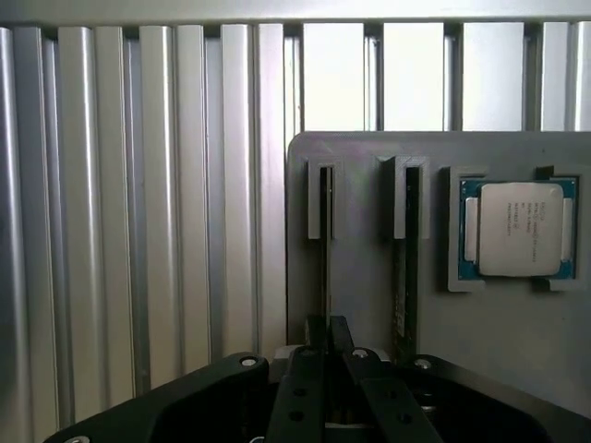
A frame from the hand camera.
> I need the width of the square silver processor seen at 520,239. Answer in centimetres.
4
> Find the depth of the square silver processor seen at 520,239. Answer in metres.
0.16
